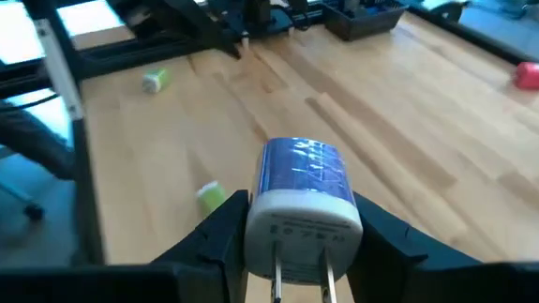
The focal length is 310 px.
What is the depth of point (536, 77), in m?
0.495
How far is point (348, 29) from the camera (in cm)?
60.2
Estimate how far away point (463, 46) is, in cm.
61.5
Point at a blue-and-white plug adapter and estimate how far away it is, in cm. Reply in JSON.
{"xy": [303, 236], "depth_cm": 7.7}
